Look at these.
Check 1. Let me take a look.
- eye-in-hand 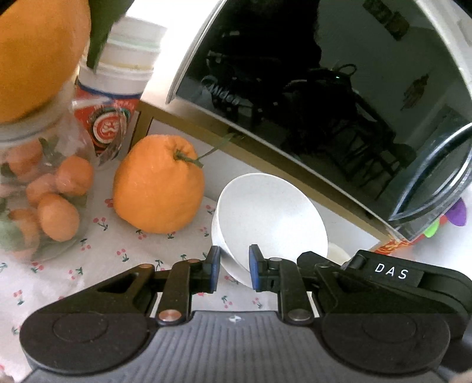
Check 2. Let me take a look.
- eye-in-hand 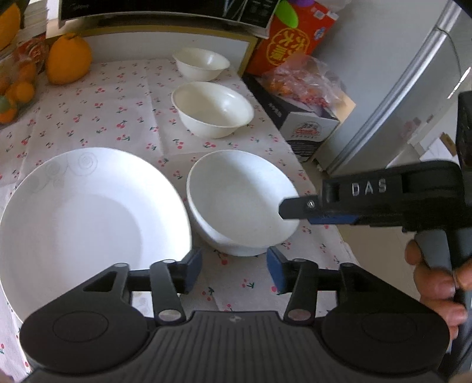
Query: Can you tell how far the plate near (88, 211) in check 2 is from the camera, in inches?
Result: 7.2
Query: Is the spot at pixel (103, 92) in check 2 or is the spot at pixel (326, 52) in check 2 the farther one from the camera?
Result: spot at pixel (326, 52) in check 2
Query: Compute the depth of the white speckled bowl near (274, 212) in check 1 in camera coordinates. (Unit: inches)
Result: 8.4
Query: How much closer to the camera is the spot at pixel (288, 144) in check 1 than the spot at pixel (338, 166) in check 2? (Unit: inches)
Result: 22.2
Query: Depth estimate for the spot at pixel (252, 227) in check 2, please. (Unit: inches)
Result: 8.2
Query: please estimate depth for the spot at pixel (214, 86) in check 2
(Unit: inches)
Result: 12.5
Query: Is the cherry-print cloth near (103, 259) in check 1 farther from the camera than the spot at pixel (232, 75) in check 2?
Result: No.
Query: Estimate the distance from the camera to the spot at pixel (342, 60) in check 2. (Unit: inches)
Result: 24.6
